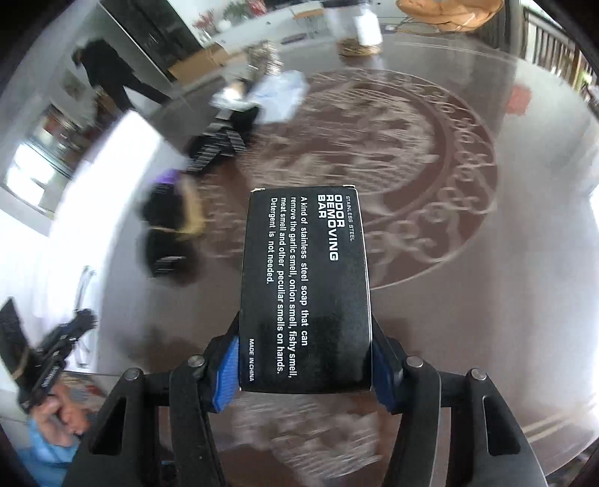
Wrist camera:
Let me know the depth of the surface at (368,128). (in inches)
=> Seen from the camera, the surface at (368,128) lies at a depth of 8.1 inches.
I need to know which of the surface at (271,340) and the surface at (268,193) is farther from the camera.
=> Of the two, the surface at (271,340) and the surface at (268,193), the farther is the surface at (268,193).
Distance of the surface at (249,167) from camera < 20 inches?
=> yes
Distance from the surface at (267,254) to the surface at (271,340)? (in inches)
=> The distance separating the surface at (271,340) and the surface at (267,254) is roughly 1.6 inches.
